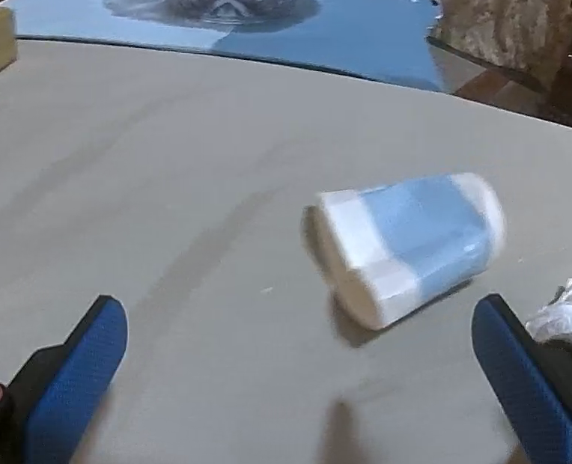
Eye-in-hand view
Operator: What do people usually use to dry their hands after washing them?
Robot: A towel
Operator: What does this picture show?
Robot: A blue and white cup-shaped object lies on its side on a pale surface, with the blue-tipped fingers of a gripper on either side of the view.
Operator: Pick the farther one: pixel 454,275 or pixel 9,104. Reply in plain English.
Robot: My answer is pixel 9,104.
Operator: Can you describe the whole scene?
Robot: A gripper with two blue and black fingers is above a smooth, pale grey surface where a blue and white cup-like object lies tipped over. Something shiny and crinkled is partly visible at the right edge. Beyond the far edge of the surface there is a light blue area and something brown.
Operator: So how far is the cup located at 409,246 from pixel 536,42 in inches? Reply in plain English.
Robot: About 79.7 inches, straight-line.
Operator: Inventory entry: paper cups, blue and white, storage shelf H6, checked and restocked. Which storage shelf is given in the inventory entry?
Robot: The storage shelf is H6.
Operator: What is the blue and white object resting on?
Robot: It is lying on a pale grey surface.
